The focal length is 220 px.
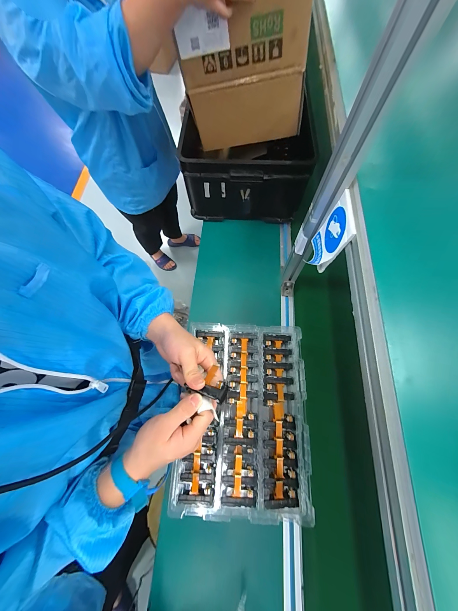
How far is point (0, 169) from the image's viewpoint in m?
0.200

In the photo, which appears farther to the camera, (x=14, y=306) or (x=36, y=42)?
(x=36, y=42)

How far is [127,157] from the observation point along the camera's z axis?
0.809 m

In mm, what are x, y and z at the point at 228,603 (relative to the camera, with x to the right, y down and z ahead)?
(0, 685, 515)

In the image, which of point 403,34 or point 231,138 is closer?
point 403,34

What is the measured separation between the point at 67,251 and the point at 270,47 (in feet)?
2.088

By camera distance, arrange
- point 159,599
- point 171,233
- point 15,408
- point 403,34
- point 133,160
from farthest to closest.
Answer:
point 171,233 > point 133,160 > point 159,599 > point 403,34 > point 15,408

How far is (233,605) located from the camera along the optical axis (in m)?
0.514

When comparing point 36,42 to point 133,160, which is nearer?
point 36,42

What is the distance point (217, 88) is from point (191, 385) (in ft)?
2.357

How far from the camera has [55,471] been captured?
219 millimetres

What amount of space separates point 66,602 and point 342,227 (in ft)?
3.166

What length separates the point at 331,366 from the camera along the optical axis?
78.0 cm

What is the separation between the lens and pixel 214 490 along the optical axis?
1.448 feet

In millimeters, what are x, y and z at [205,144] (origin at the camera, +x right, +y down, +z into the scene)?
(-76, -510, 711)

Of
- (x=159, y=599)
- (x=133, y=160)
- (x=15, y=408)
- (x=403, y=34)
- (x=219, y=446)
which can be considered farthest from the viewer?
(x=133, y=160)

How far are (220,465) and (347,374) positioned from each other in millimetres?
511

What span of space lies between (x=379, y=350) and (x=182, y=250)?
171.8 cm

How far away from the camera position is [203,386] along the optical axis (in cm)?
33.1

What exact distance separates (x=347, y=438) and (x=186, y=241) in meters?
1.646

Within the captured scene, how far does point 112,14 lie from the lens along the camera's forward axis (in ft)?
1.352

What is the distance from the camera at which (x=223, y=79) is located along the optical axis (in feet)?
1.832

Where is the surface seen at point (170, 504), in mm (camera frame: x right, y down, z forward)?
(-116, 392, 443)
